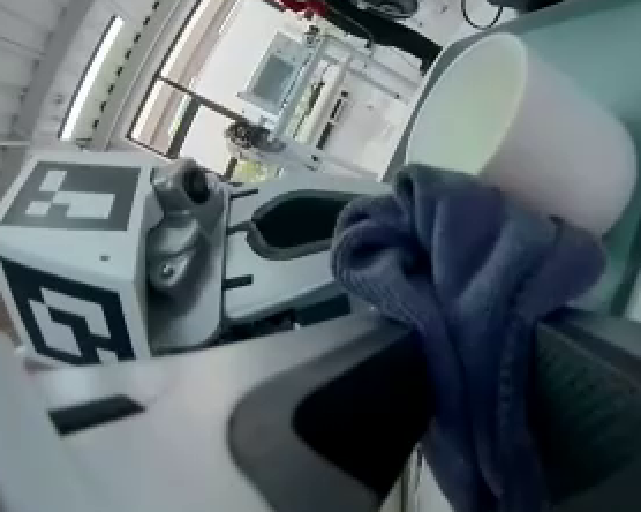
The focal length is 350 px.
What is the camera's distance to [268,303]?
6.09 inches

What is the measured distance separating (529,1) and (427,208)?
24.9 cm

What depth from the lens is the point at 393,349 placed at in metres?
0.089

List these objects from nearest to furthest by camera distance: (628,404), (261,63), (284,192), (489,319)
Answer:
(628,404), (489,319), (284,192), (261,63)

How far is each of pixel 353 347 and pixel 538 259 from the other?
54 mm

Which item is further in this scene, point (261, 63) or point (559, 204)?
point (261, 63)

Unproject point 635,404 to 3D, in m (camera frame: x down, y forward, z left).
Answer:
(0.035, 0.051, -0.055)

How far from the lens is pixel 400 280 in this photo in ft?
0.333

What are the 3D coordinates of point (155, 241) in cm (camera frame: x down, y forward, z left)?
(-0.4, 17.4, 7.6)

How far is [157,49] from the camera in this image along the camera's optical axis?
4.167 metres

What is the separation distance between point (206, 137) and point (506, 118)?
504.1 centimetres

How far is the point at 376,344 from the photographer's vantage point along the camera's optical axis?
87mm

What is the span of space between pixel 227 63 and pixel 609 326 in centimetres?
507.1

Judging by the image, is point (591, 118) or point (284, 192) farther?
point (284, 192)

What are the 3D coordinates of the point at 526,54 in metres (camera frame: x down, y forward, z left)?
(-0.071, 0.095, -0.071)

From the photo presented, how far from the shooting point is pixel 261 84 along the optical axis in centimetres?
200.2

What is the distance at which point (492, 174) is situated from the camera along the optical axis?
10.9 cm

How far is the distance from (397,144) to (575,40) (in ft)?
0.843

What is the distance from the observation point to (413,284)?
3.94 inches

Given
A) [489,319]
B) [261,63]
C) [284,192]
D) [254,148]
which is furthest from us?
[254,148]

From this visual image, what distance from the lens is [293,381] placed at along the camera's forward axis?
7.6cm

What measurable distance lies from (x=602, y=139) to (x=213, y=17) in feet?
17.039

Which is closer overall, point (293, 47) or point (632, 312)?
point (632, 312)
